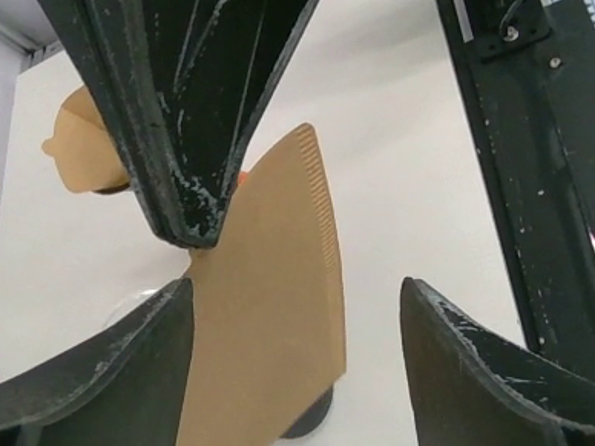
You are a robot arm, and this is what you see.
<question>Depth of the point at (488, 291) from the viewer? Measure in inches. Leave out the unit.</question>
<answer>20.5</answer>
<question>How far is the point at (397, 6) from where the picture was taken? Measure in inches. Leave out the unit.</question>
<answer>26.5</answer>
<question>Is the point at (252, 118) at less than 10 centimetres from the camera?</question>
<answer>no</answer>
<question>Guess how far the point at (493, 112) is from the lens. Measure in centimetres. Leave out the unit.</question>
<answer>57.3</answer>
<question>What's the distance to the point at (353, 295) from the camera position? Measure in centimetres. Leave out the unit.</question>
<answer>58.2</answer>
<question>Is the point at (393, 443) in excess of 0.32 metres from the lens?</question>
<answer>yes</answer>
